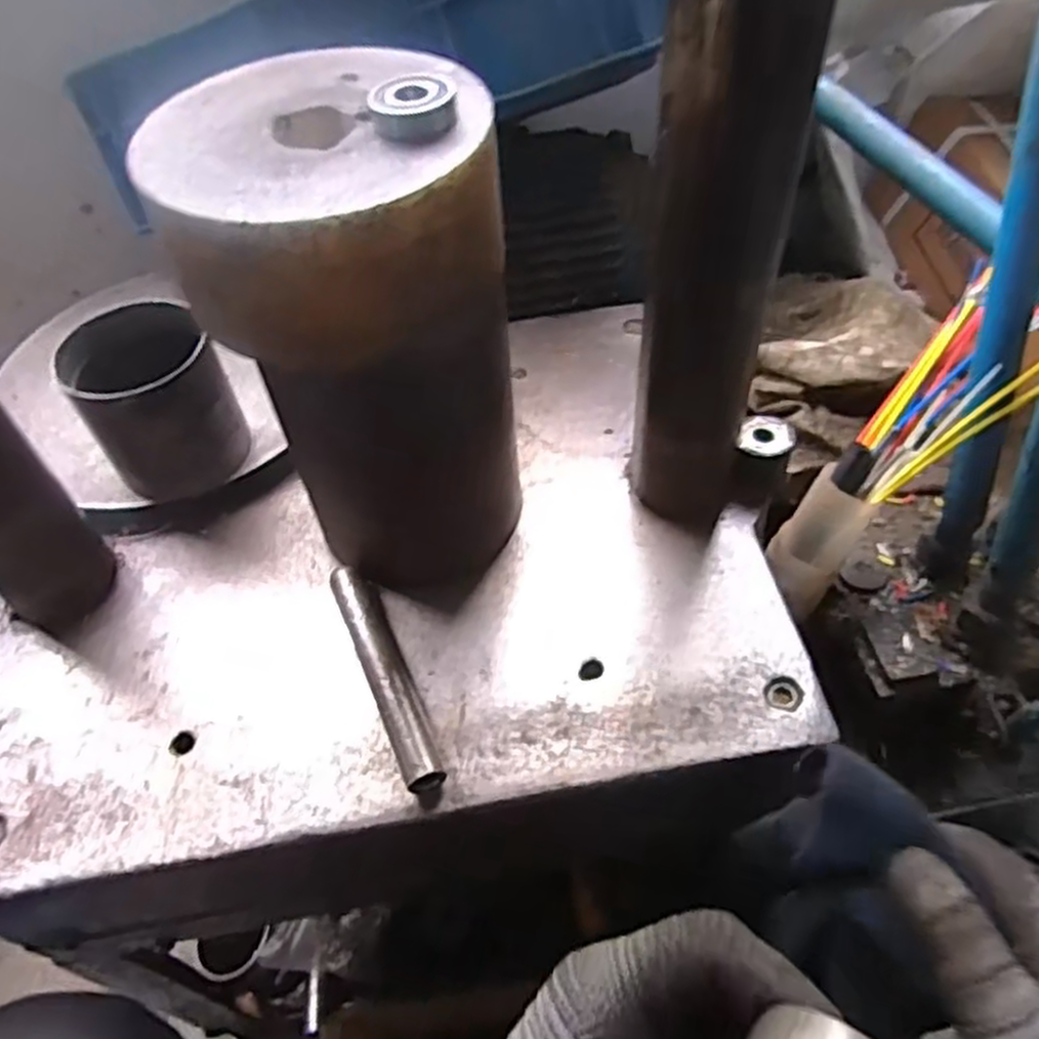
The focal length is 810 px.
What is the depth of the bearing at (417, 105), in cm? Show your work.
Opposite edges: (368, 109), (456, 109)
Physical span ≈ 3.5 cm
Span in the image = 456 − 368 = 88 px
Distance = focal length × physical span / span in the image = 810 × 3.5 / 88 = 32.2 cm
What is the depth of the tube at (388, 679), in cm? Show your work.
Opposite edges: (347, 567), (432, 790)
Physical span ≈ 13.2 cm
Span in the image = √((432 − 347)² + (790 − 567)²) = 239 px
Distance = focal length × physical span / span in the image = 810 × 13.2 / 239 = 44.7 cm
